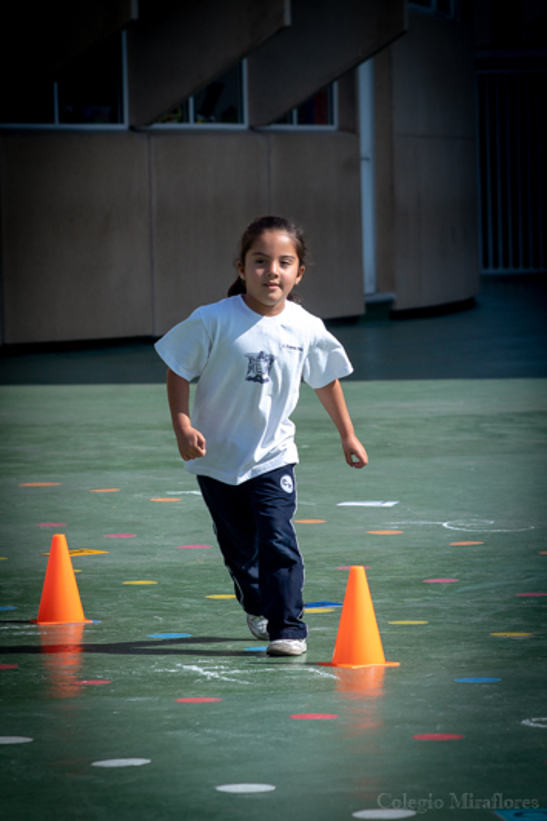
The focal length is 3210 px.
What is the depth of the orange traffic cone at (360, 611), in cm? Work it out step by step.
Endpoints: (360, 566), (360, 667)
True size ≈ 35.2 cm
Size in the image = 667 - 566 = 101 px
Depth = focal length * true size / size in the image = 3210 * 35.2 / 101 = 1118.7 cm
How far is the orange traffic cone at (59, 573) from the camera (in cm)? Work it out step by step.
Endpoints: (63, 534), (63, 623)
True size ≈ 35.6 cm
Size in the image = 623 - 534 = 89 px
Depth = focal length * true size / size in the image = 3210 * 35.6 / 89 = 1284.0 cm
